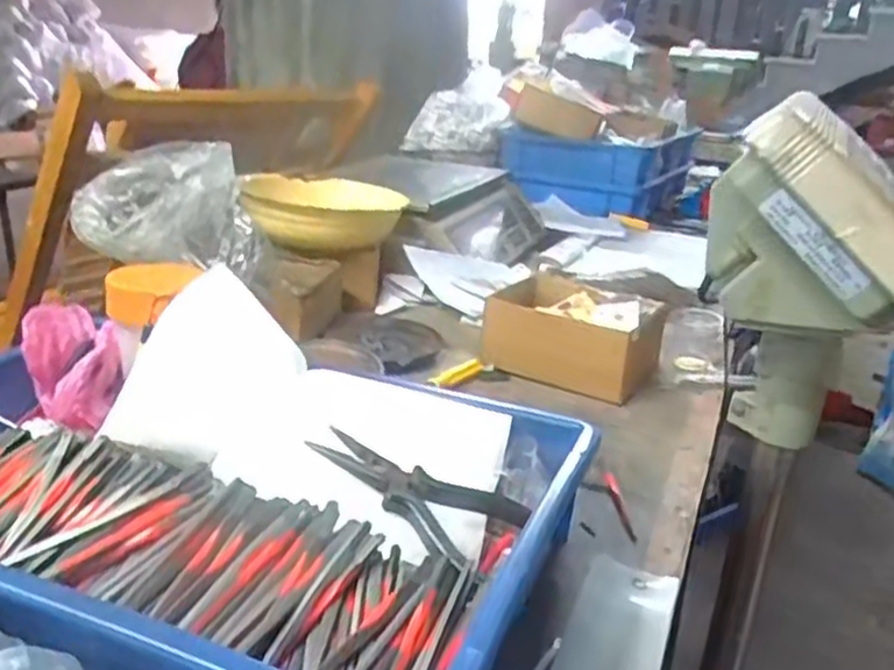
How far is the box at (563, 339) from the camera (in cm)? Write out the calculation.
Edges: (484, 310), (658, 361)
Physical size across the line of sight ~ 17.3 cm
Size in the image = sqrt((658 - 484)**2 + (361 - 310)**2) = 181 px
Focal length ~ 790 px
Depth = focal length * physical size / size in the image = 790 * 17.3 / 181 = 75.5 cm
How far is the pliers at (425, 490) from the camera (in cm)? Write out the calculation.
Edges: (306, 442), (522, 529)
Physical size across the line of sight ~ 14.6 cm
Size in the image = sqrt((522 - 306)**2 + (529 - 442)**2) = 233 px
Depth = focal length * physical size / size in the image = 790 * 14.6 / 233 = 49.5 cm
